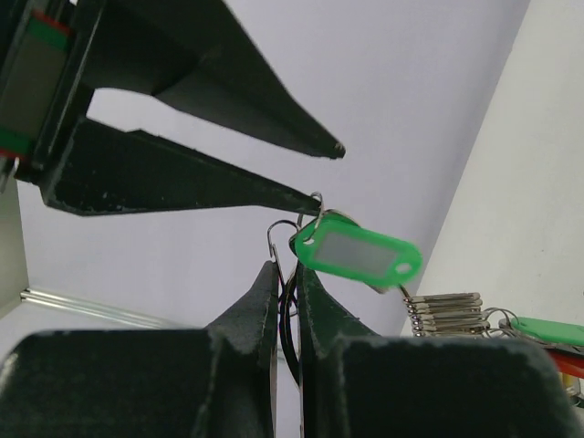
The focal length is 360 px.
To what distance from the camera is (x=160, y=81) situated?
0.366ft

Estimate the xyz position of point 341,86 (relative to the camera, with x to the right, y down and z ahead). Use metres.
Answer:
(0.090, -0.248, 0.648)

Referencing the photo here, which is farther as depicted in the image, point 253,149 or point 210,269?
point 210,269

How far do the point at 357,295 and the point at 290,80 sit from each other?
19.03 inches

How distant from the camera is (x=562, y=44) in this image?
43.0 centimetres

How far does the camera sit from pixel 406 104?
646 mm

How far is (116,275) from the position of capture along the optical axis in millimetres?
891

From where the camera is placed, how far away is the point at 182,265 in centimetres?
85.3

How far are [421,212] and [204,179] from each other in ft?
2.252

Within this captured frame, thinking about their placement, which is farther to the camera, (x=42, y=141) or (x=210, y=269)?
(x=210, y=269)

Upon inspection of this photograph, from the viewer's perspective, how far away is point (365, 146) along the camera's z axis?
685mm

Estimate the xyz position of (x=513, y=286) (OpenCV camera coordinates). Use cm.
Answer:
(26.3, 7.7, 42.2)

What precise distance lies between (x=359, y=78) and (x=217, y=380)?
67.7 centimetres

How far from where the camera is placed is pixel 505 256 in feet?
1.479

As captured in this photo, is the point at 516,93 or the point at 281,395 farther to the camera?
the point at 516,93

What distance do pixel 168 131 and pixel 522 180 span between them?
2.044ft

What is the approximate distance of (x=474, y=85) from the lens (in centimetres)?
61.8

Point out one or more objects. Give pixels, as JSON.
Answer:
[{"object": "green key", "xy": [356, 255]}]
